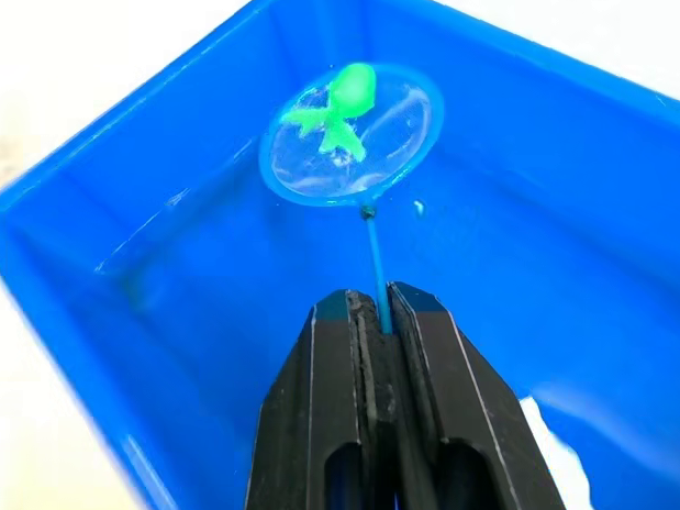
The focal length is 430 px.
* **camera depth of the green toy fish:** 16.6 cm
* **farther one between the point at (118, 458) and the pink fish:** not in frame
